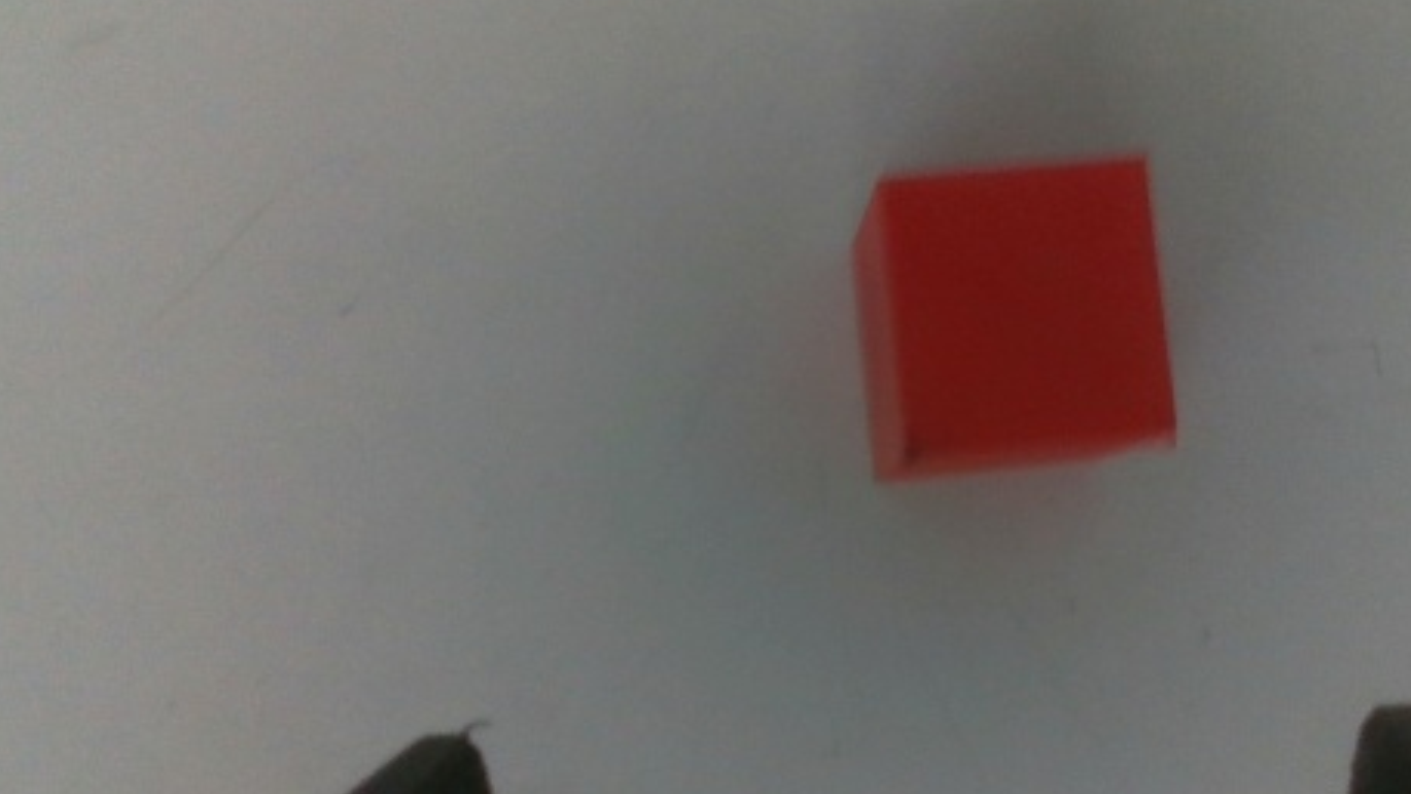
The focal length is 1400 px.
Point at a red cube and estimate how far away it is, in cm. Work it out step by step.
Position in the image: (1014, 338)
Endpoints: (1000, 170), (1026, 463)
Size in pixels = sqrt((1026 - 1000)**2 + (463 - 170)**2) = 294 px
True size ~ 5.2 cm
Distance = focal length * true size / size in pixels = 1400 * 5.2 / 294 = 24.8 cm
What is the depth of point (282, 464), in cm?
27.7
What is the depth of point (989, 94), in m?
0.30
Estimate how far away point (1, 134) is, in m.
0.28
